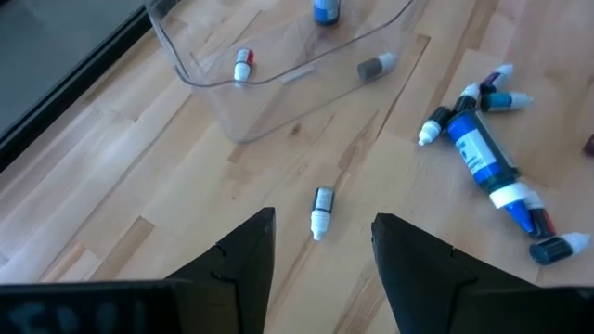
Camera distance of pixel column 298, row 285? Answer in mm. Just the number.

267

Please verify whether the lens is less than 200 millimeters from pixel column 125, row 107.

Nope.

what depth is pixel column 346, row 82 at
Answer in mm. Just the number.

360

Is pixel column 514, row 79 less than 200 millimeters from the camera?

Nope.

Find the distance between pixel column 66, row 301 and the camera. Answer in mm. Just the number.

34

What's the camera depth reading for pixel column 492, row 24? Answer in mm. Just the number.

380

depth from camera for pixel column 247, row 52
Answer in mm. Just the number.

364

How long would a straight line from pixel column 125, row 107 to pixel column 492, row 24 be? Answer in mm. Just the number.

476

